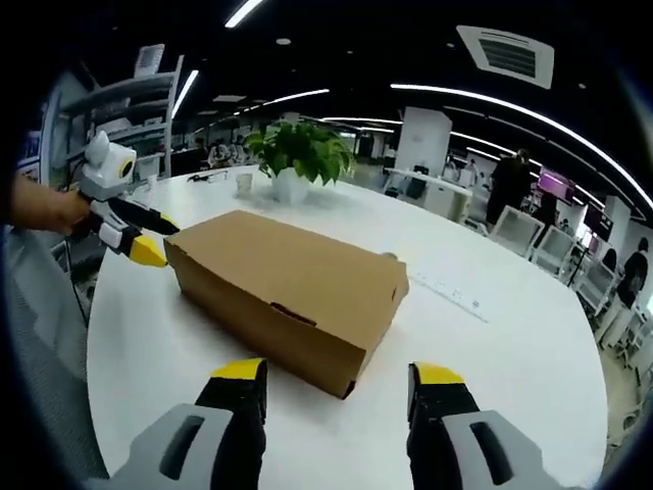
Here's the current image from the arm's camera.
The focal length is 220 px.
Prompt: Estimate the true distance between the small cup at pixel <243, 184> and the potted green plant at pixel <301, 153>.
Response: Around 282mm.

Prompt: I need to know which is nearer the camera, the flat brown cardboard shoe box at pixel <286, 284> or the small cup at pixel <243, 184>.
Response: Should be the flat brown cardboard shoe box.

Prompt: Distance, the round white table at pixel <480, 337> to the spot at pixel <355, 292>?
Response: roughly 250mm

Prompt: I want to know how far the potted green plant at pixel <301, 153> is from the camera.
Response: The depth is 604mm.

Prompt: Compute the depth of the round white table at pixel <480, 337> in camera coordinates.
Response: I'd say 279mm.

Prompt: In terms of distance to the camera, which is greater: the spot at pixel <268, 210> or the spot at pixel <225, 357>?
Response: The spot at pixel <268, 210> sits farther back.

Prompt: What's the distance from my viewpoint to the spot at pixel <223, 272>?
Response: I'd say 190mm.

